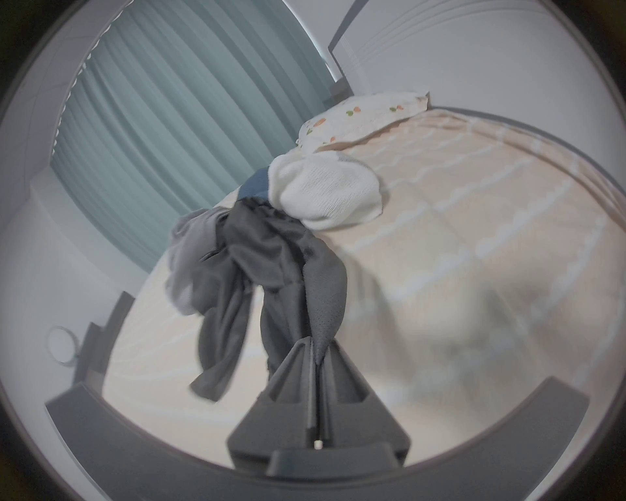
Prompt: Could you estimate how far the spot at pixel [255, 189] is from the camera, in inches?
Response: Roughly 11.5 inches.

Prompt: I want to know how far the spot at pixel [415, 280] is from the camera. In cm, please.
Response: It's 13.5 centimeters away.

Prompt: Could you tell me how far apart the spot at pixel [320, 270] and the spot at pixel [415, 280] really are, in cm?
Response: Around 8.6 centimeters, point to point.

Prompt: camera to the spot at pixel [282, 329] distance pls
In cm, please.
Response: I'd estimate 15.2 centimeters.

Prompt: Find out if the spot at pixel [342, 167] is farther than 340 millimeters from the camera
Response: no

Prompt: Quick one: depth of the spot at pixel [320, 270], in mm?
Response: Its depth is about 135 millimeters.

